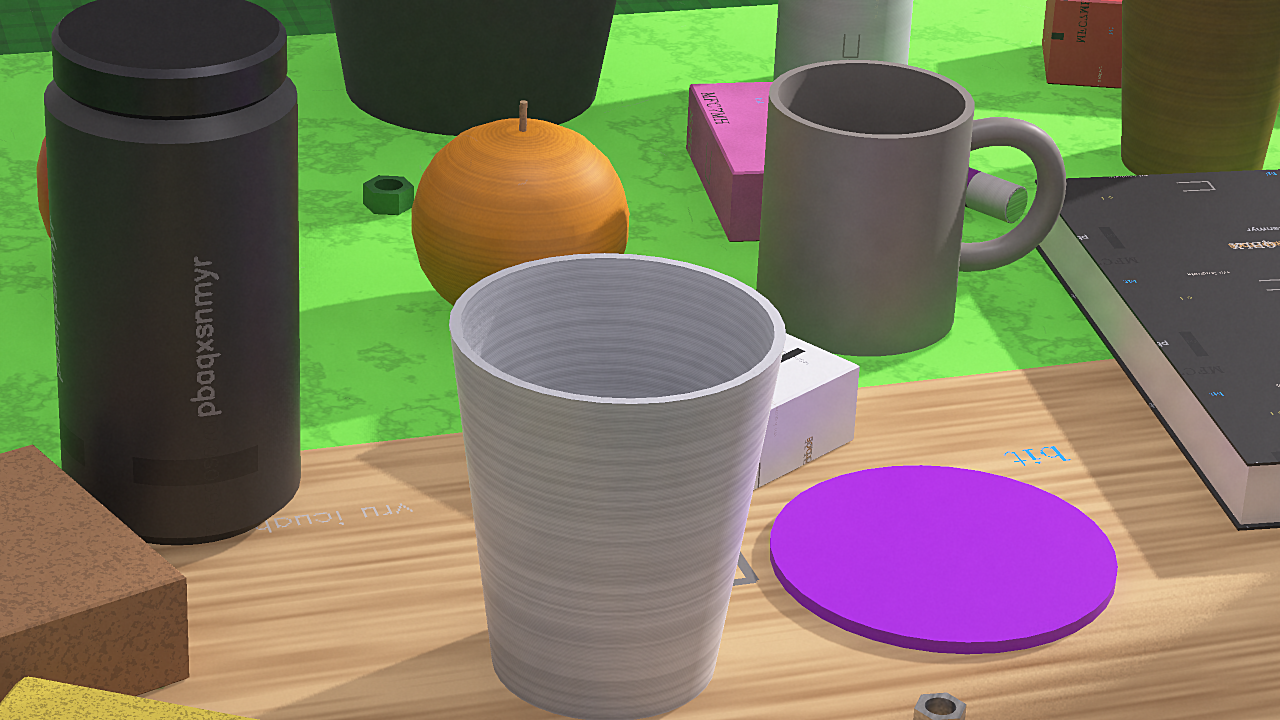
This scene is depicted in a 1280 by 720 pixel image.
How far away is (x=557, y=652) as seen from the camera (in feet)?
2.775

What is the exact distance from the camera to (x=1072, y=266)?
1107 millimetres

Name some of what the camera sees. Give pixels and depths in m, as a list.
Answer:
- nut (388, 195): 1.141 m
- jar (176, 263): 0.881 m

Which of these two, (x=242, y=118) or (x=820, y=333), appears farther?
(x=820, y=333)

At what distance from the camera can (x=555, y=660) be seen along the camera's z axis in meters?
0.848

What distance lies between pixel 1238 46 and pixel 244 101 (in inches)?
17.33

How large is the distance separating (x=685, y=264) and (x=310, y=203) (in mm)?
311

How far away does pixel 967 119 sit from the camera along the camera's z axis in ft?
3.414

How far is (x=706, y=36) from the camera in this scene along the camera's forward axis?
131.7 centimetres

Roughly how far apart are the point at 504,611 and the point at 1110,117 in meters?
0.490

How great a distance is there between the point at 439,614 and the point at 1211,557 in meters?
0.234

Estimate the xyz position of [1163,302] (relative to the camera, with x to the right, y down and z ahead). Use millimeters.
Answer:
(174, -19, 1051)

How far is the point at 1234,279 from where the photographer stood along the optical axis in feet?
3.507

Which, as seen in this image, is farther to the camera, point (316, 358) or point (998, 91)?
point (998, 91)

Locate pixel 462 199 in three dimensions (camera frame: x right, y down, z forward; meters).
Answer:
(-0.058, -0.052, 1.031)

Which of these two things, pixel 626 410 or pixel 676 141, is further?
pixel 676 141

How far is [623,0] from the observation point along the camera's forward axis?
3.313 metres

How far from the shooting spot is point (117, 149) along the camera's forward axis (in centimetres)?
86.7
